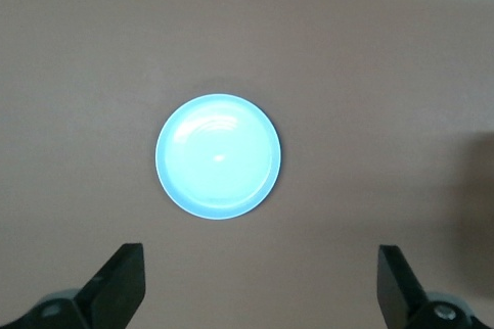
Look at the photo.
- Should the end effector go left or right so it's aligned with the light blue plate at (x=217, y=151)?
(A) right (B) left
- B
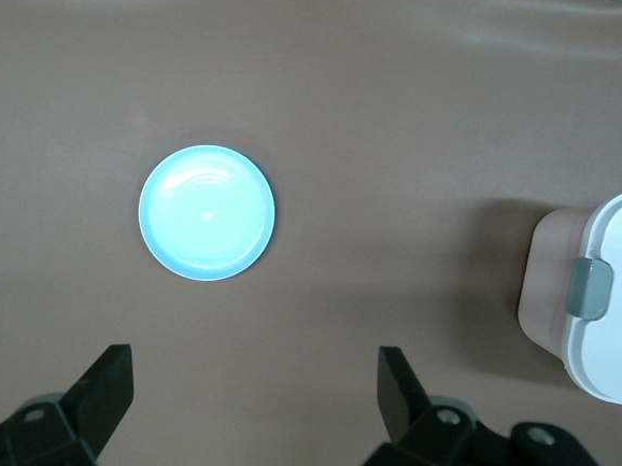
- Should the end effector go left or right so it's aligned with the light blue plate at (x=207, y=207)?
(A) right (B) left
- B
